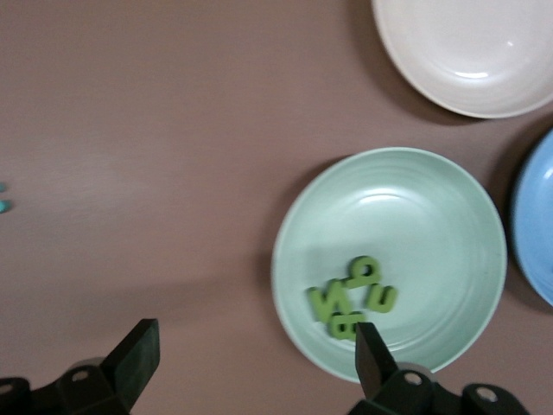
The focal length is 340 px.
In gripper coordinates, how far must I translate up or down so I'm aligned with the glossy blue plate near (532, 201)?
6.0 centimetres up
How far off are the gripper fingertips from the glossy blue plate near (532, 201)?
27.5 centimetres
